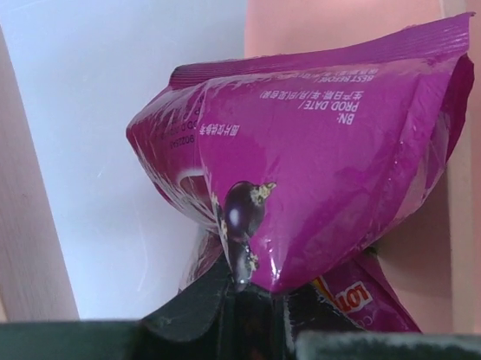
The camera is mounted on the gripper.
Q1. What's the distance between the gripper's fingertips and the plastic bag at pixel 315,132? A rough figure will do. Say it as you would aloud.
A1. seven centimetres

